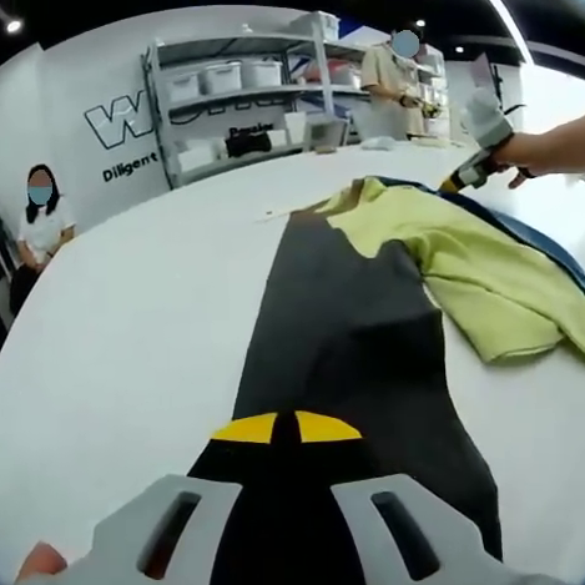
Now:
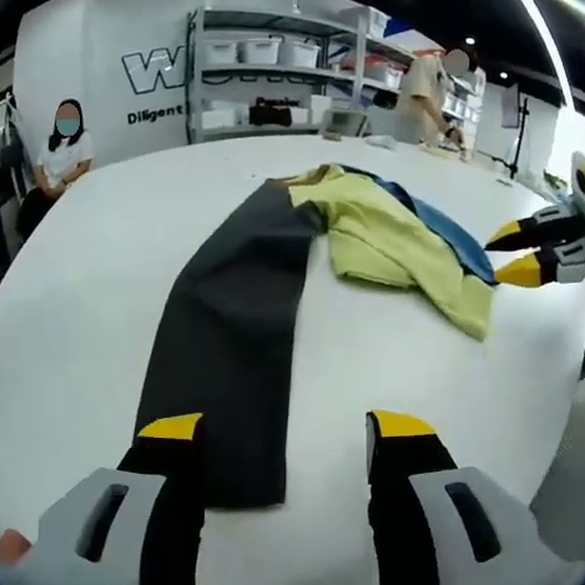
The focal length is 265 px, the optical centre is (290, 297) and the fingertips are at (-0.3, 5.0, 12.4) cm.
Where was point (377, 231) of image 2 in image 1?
[484, 266]
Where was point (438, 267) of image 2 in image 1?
[569, 300]
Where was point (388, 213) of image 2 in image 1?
[487, 237]
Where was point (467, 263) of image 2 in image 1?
[580, 281]
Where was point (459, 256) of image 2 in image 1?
[573, 275]
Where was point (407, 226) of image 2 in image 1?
[513, 249]
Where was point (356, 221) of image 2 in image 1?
[455, 256]
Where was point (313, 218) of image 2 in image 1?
[408, 265]
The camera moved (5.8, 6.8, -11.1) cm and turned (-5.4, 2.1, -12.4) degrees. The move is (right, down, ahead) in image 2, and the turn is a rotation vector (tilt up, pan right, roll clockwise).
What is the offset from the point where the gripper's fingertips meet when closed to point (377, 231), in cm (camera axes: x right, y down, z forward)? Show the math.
Match in image 1: (484, 266)
Lens distortion: too large to triangulate
Depth: about 28.8 cm
Right of the camera: about 10.0 cm
Down from the camera: about -7.7 cm
From the fingertips = (right, down, depth) - fingertips = (10.0, -7.7, 28.8) - (-0.3, 5.0, 12.4) = (10.3, -12.7, 16.4) cm
Is that point where the fingertips would close? no
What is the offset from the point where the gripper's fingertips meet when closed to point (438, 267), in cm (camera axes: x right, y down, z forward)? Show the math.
Match in image 1: (569, 300)
Lens distortion: too large to triangulate
Depth: about 23.5 cm
Right of the camera: about 14.8 cm
Down from the camera: about -3.0 cm
From the fingertips = (right, down, depth) - fingertips = (14.8, -3.0, 23.5) - (-0.3, 5.0, 12.4) = (15.1, -8.0, 11.1) cm
Is that point where the fingertips would close? no
